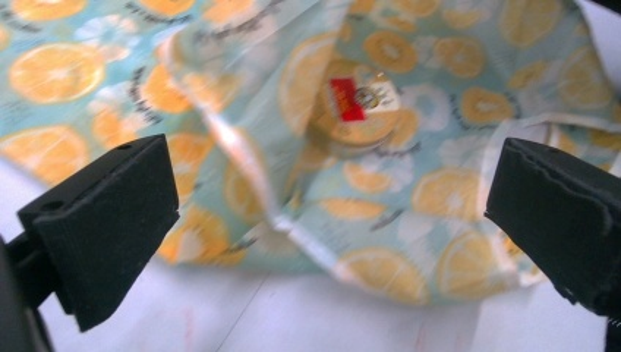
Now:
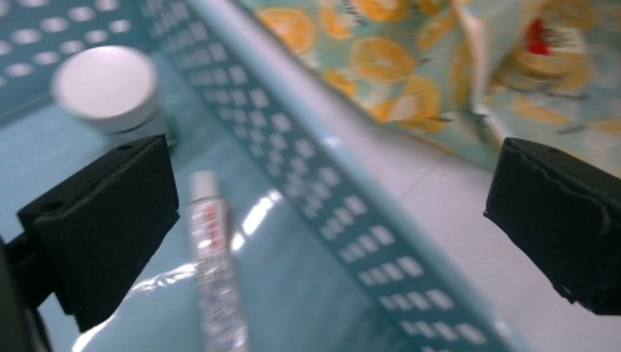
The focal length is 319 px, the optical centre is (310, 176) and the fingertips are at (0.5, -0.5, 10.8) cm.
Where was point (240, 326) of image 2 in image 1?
out of view
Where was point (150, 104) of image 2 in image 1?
out of view
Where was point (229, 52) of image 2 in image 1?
out of view
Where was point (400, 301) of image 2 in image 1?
out of view
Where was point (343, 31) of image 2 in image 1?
[131, 136]
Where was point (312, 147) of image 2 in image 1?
out of view
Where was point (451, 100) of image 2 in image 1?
[244, 220]
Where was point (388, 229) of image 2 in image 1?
out of view
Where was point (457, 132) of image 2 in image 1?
[266, 252]
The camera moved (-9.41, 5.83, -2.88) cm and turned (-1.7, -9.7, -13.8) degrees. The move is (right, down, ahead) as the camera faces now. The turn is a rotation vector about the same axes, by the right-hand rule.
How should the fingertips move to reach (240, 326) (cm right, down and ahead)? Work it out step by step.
In image 1: out of view, so can't triangulate
Estimated depth ≈ 14.6 cm
Right of the camera = (x - centre x) * depth / focal length = (240 - 310) * 14.6 / 319 = -3.2 cm
Down from the camera = (y - centre y) * depth / focal length = (326 - 176) * 14.6 / 319 = 6.9 cm
From the fingertips = (right, down, depth) - fingertips = (-3.2, 6.9, 14.6) - (0.5, -0.5, 10.8) = (-3.7, 7.4, 3.8) cm
Would closing now pinch that exact spot? no
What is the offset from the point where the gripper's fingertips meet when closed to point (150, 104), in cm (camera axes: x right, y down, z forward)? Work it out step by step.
In image 1: out of view, so can't triangulate
Estimated depth ≈ 14.6 cm
Right of the camera = (x - centre x) * depth / focal length = (150 - 310) * 14.6 / 319 = -7.3 cm
Down from the camera = (y - centre y) * depth / focal length = (104 - 176) * 14.6 / 319 = -3.3 cm
From the fingertips = (right, down, depth) - fingertips = (-7.3, -3.3, 14.6) - (0.5, -0.5, 10.8) = (-7.8, -2.8, 3.8) cm
Would closing now pinch that exact spot? no
